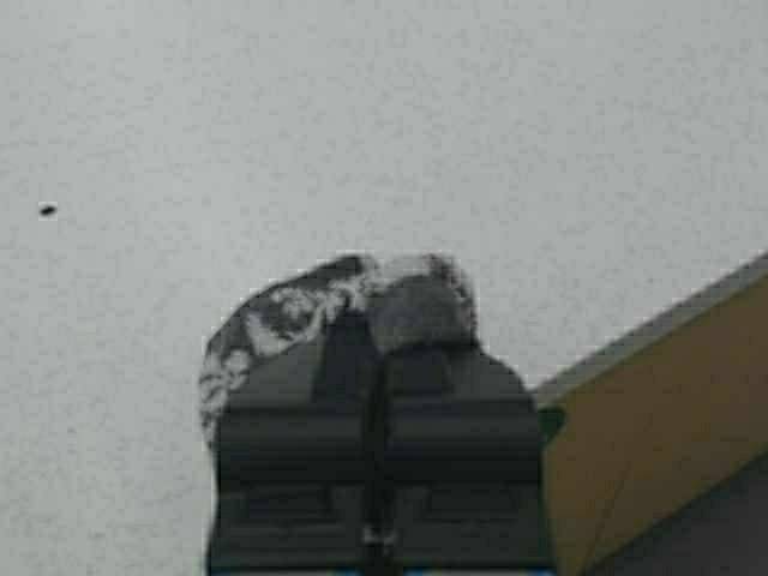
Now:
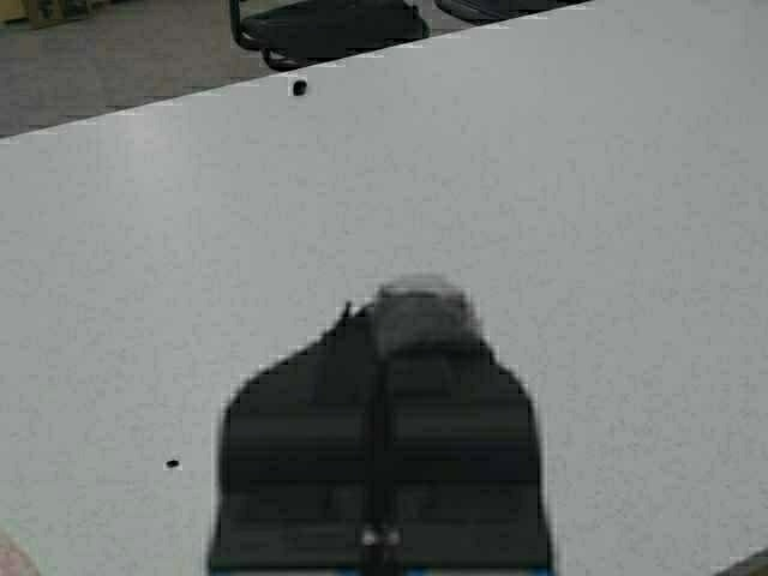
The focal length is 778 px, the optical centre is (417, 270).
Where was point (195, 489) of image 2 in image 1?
[65, 246]
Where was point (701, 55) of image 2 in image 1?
out of view
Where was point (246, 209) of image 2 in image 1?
out of view
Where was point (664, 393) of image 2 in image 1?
[653, 74]
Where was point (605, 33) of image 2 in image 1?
out of view
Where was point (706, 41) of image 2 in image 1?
out of view
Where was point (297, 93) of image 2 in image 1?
out of view
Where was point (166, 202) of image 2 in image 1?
out of view
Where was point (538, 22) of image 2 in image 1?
out of view
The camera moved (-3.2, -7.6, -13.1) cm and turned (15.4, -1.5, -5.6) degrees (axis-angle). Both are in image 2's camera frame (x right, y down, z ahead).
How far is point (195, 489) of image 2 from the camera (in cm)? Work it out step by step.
Same point in image 1: (65, 246)
Lens distortion: small
Corrected for the turn = (65, 246) rotated by (-15.4, 1.5, 5.6) degrees = (76, 423)
Parallax in x = 76 - 195 = -119 px
Pixels from centre = 76 - 417 = -341 px
Depth = (focal length * move right - pixels from centre * move ahead) / parallax = (778 * (-3.2) - (-341) * (-13.1)) / (-119) = (-2489.6 - 4467.1) / (-119) = -6956.7 / (-119) = 58.5 cm
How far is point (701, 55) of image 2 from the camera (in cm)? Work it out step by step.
Same point in image 1: out of view, so can't triangulate
Estimated depth ~ 113.1 cm
